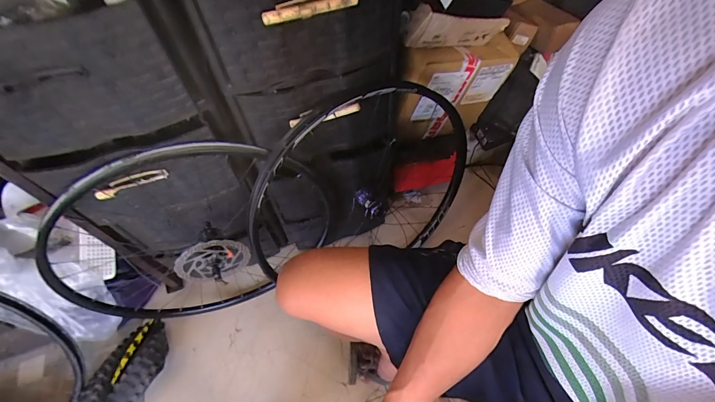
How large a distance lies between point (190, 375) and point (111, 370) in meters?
0.18

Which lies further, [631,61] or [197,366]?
[197,366]

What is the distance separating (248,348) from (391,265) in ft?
2.17

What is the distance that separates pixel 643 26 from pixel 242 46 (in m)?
0.50

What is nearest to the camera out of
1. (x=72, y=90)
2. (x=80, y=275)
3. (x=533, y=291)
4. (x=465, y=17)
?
(x=533, y=291)

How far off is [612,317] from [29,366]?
1333 millimetres

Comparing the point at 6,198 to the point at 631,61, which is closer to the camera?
the point at 631,61

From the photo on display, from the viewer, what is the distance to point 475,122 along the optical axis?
38.99 inches

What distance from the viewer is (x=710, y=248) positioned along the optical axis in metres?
0.18

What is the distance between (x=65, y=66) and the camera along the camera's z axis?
17.11 inches

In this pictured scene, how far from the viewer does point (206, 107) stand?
588mm

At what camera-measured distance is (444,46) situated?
0.76 m

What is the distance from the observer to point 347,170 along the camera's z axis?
790mm

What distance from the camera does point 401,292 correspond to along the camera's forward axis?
1.511 feet

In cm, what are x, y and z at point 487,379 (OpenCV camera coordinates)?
(17.3, 23.8, 45.0)

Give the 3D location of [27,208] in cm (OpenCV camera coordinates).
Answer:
(-80.0, 1.7, 81.8)

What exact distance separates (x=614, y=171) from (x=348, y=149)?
0.59 m

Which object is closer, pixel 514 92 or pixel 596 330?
pixel 596 330

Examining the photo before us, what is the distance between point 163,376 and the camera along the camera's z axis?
90.4cm

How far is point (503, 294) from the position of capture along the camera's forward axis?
356mm

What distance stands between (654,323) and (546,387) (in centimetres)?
20.1

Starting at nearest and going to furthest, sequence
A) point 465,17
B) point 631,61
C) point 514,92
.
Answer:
point 631,61 → point 465,17 → point 514,92

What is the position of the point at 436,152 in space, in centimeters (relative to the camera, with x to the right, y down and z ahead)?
(23.9, -14.7, 101.6)
